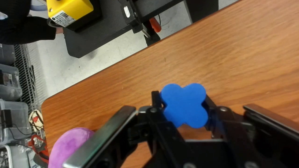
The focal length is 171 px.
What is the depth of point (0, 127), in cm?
114.0
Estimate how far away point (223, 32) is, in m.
0.203
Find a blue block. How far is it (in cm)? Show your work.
Pixel: (184, 104)
Edge pixels: (165, 107), (201, 104)
Size in pixels = sqrt((201 - 165)^2 + (107 - 104)^2) = 36 px
Physical size ≈ 3.0 cm
Depth = focal length * physical size / size in pixels = 171 * 3.0 / 36 = 14.2 cm
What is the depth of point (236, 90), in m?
0.189
